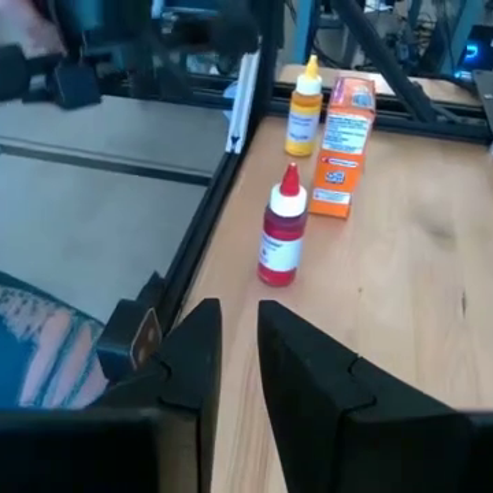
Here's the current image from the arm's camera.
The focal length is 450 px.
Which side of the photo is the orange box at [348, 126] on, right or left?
right

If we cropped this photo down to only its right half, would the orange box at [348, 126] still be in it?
yes

